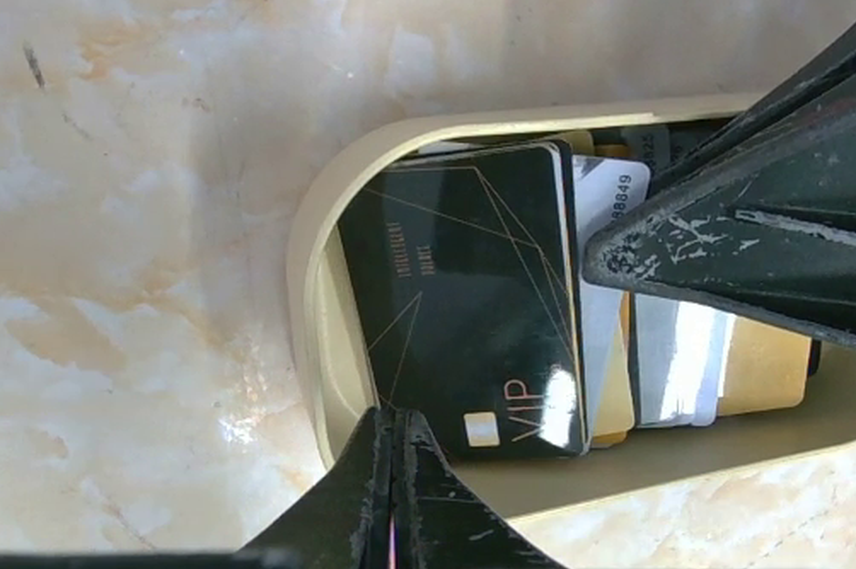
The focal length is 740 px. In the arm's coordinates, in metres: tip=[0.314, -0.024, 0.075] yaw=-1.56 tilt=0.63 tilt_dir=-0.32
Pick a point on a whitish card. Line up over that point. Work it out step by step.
Whitish card: pixel (606, 196)
Spot straight below the gripper: (350, 355)
Gap right in the picture: about 0.056 m
Gap up in the picture: about 0.043 m
Picture right, in the arm's axes = (cos(yaw), sin(yaw)) = (cos(-1.56), sin(-1.56)) = (0.011, -1.000)
Picture up, in the arm's axes = (-sin(yaw), cos(yaw)) = (1.000, 0.011)
Move = gap right * picture right + gap up * picture up = 0.056 * (0.011, -1.000) + 0.043 * (1.000, 0.011) = (0.044, -0.056) m
New position = tip + move = (0.314, -0.024) + (0.044, -0.056) = (0.358, -0.080) m
Length of the move = sqrt(0.044^2 + (-0.056)^2) = 0.071 m
Lined up before the move (within 0.02 m)? 0.071 >= 0.02, so no
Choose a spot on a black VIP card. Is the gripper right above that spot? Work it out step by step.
Black VIP card: pixel (468, 292)
Spot straight below the gripper: (350, 355)
Gap right in the picture: about 0.027 m
Gap up in the picture: about 0.019 m
Picture right, in the arm's axes = (cos(yaw), sin(yaw)) = (cos(-1.56), sin(-1.56)) = (0.011, -1.000)
Picture up, in the arm's axes = (-sin(yaw), cos(yaw)) = (1.000, 0.011)
Move = gap right * picture right + gap up * picture up = 0.027 * (0.011, -1.000) + 0.019 * (1.000, 0.011) = (0.019, -0.027) m
New position = tip + move = (0.314, -0.024) + (0.019, -0.027) = (0.333, -0.051) m
Length of the move = sqrt(0.019^2 + (-0.027)^2) = 0.033 m
Lined up (within 0.02 m)? 0.033 >= 0.02, so no
